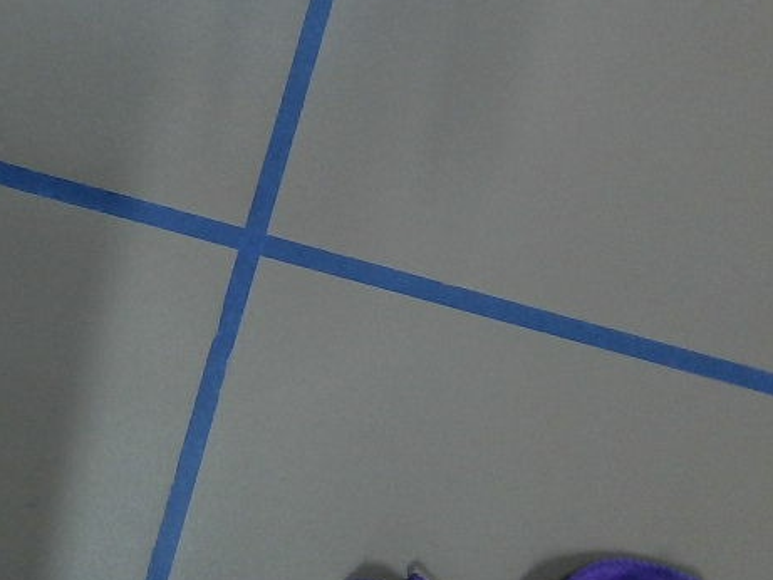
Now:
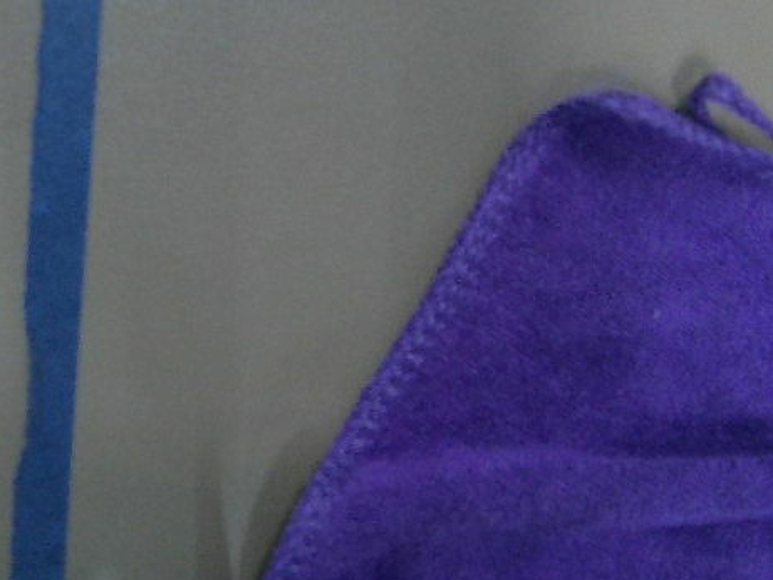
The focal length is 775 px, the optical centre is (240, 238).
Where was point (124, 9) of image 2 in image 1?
[196, 511]
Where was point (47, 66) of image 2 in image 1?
[162, 528]
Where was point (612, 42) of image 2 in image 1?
[390, 551]
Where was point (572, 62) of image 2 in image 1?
[372, 556]
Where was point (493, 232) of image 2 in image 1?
out of view
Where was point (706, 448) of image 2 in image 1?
out of view
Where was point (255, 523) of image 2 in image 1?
out of view
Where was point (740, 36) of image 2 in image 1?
[446, 556]
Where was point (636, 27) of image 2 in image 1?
[400, 546]
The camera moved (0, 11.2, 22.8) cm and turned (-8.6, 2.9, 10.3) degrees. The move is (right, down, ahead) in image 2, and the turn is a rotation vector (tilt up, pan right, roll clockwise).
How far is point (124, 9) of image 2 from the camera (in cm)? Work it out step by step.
Match in image 1: (196, 511)
Lens distortion: small
Corrected for the turn = (196, 511) rotated by (8.6, -2.9, -10.3) degrees = (197, 394)
Disparity in y = 394 - 9 = 385 px
Pixels from centre = 394 - 238 = 156 px
Depth = (focal length · move down - pixels from centre · move ahead) / disparity = (775 · 11.2 - 156 · 22.8) / 385 = (8680 - 3556.8) / 385 = 5123.2 / 385 = 13.3 cm
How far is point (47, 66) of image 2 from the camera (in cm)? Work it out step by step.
Match in image 1: (162, 528)
Lens distortion: small
Corrected for the turn = (162, 528) rotated by (8.6, -2.9, -10.3) degrees = (168, 415)
Disparity in y = 415 - 66 = 349 px
Pixels from centre = 415 - 238 = 177 px
Depth = (focal length · move down - pixels from centre · move ahead) / disparity = (775 · 11.2 - 177 · 22.8) / 349 = (8680 - 4035.6) / 349 = 4644.4 / 349 = 13.3 cm
